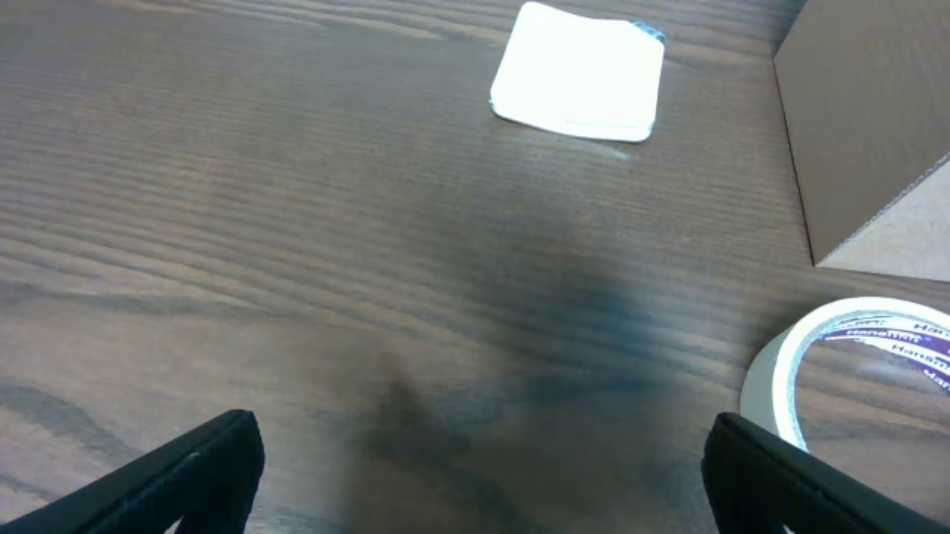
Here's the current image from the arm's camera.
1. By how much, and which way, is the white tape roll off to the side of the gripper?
0.149 metres right
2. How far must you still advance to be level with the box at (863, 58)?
about 0.128 metres
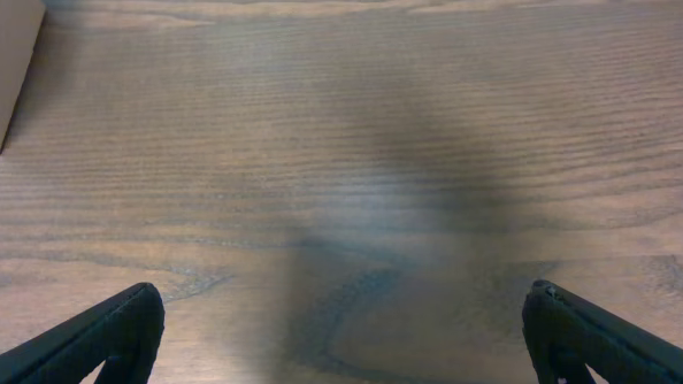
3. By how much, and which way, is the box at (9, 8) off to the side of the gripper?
0.220 metres left
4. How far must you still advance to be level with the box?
about 0.196 metres
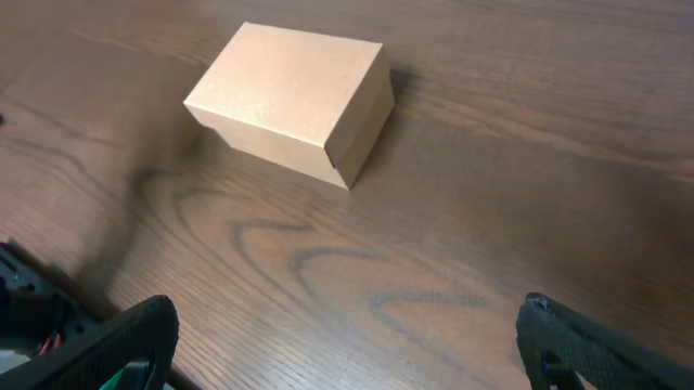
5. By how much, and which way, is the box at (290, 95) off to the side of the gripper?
0.057 metres left
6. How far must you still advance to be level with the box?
about 0.298 metres
